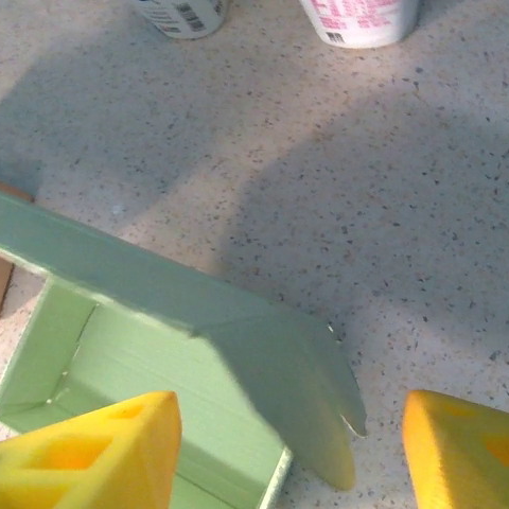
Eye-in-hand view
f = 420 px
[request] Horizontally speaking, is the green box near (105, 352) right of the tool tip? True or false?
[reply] false
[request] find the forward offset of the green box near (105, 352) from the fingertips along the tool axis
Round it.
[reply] ~13 cm
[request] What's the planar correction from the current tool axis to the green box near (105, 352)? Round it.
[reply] 11 cm left, then 9 cm down
